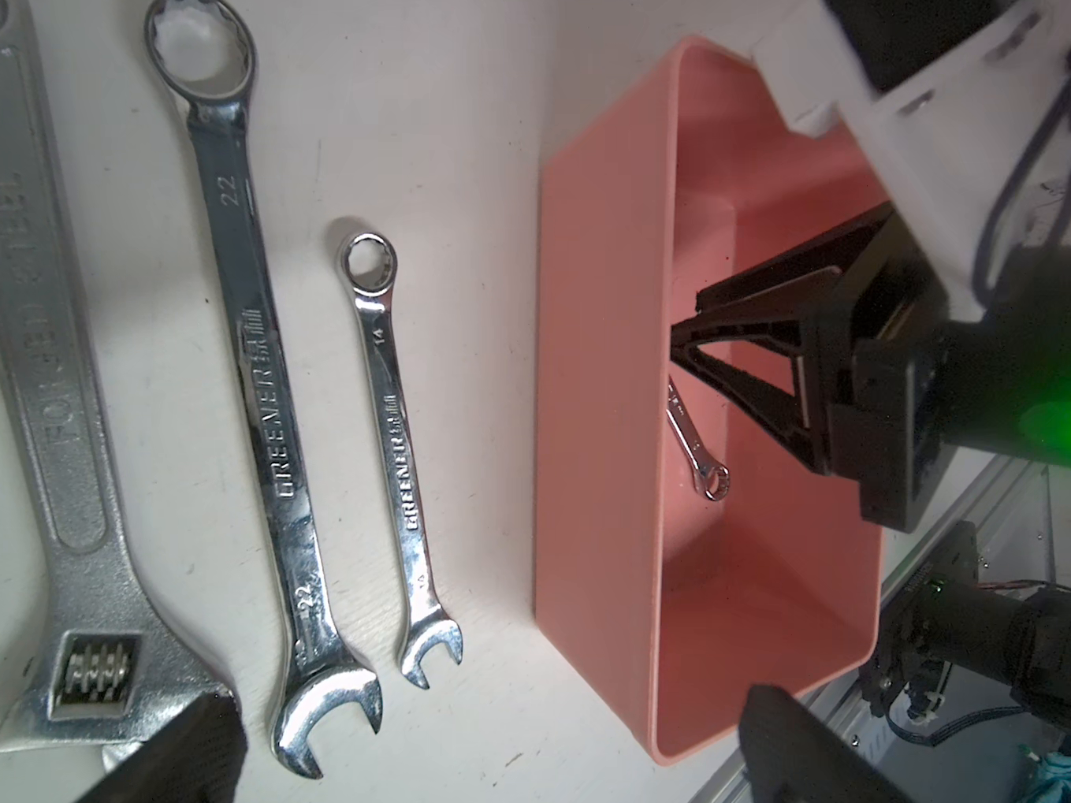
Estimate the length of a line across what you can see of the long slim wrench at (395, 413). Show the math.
Real size ~ 16.1 cm
Opposite edges: (369, 232), (430, 648)
Size in pixels = sqrt((430 - 369)**2 + (648 - 232)**2) = 420 px
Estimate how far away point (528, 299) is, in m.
0.240
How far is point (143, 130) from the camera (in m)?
0.165
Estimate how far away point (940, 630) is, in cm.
43.5
